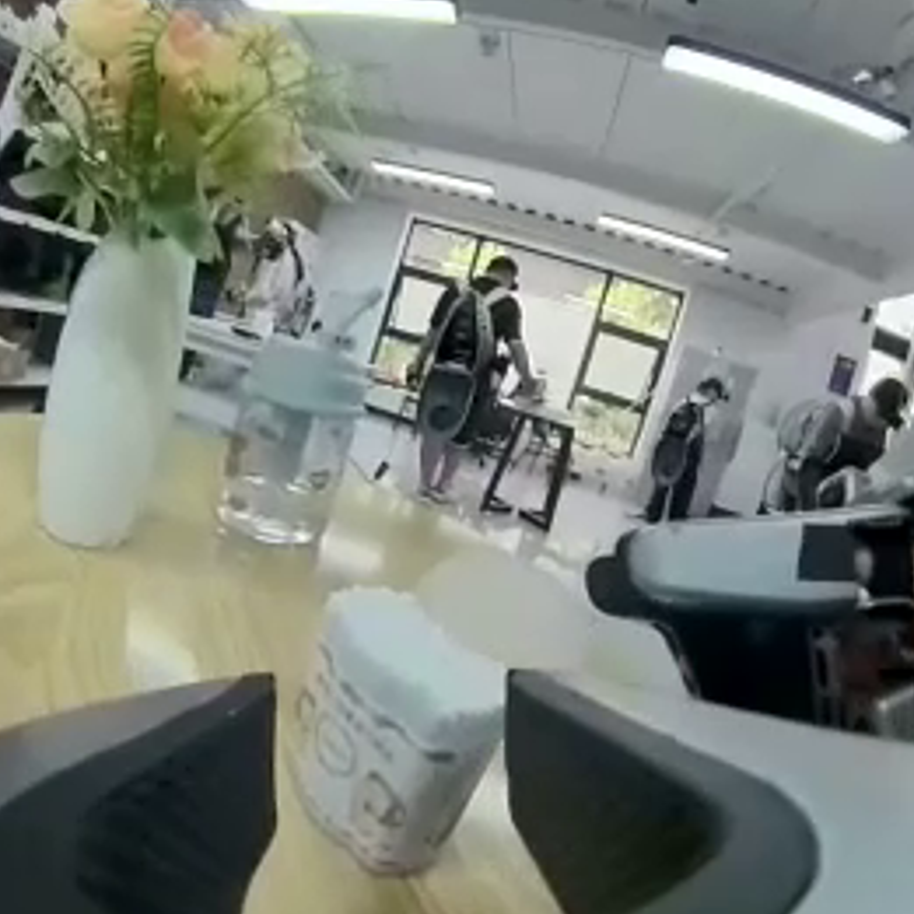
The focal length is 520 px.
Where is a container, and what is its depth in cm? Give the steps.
Position in the image: (306, 390)
Endpoints: (235, 425), (345, 459)
Apparent size = √((345 − 235)² + (459 − 425)²) = 115 px
Actual size ≈ 8.5 cm
Distance from the camera = focal length × actual size ÷ apparent size = 520 × 8.5 ÷ 115 = 38.4 cm
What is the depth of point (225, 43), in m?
0.21
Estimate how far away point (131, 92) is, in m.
0.20
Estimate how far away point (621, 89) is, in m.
2.98
